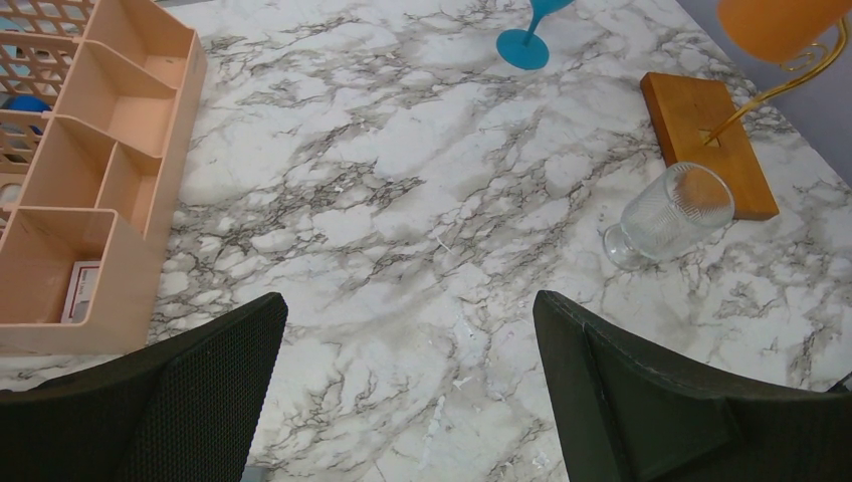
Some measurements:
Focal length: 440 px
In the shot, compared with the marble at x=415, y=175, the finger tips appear lower.
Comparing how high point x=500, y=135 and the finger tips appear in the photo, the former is higher.
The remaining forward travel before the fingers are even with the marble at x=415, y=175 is 28 cm.
